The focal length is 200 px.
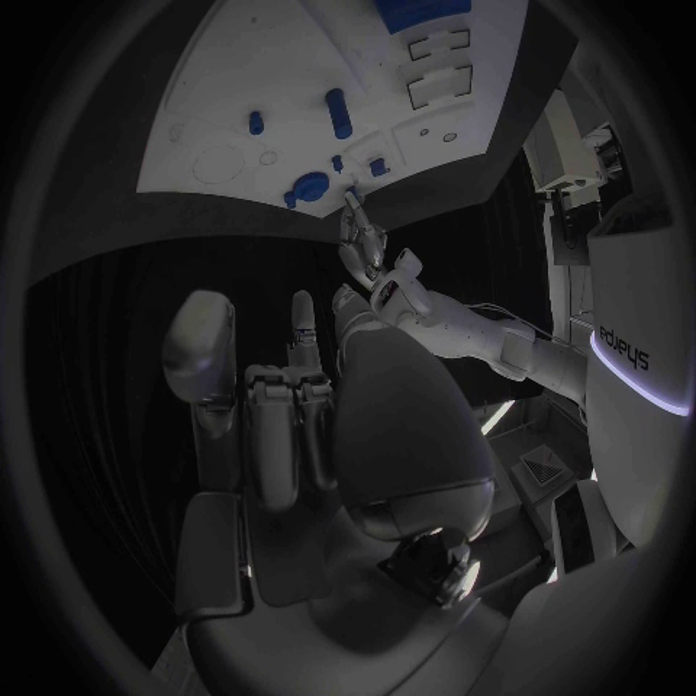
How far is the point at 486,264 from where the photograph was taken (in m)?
1.045

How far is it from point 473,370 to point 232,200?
143.9cm

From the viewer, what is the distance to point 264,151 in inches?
7.01

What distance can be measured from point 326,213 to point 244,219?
0.656 ft

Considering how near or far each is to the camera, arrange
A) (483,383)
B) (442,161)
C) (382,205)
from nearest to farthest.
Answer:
(442,161), (382,205), (483,383)

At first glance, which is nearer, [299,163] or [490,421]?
[299,163]

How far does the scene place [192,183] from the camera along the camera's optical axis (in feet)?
0.545

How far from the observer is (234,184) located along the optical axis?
8.37 inches

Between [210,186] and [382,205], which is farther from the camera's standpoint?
[382,205]

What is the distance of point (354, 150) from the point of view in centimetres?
21.8

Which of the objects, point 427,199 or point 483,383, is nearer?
point 427,199

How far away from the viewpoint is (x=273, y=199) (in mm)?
290

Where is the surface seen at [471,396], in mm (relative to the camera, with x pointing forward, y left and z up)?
(1192, -910, -284)

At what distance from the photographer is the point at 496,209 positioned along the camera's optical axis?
0.955 m

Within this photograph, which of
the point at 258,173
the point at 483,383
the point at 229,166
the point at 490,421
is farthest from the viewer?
the point at 490,421

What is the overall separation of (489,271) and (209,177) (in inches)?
57.32

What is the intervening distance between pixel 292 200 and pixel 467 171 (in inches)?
15.40

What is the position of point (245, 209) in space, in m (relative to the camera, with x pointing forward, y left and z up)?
(0.290, 0.176, 0.198)

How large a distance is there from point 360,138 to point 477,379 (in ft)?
4.536

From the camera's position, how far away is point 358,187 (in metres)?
0.344

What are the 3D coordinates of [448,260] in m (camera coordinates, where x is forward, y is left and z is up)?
(1.089, -0.667, 0.441)

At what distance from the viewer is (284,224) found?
41.8cm

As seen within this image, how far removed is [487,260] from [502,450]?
2264 mm
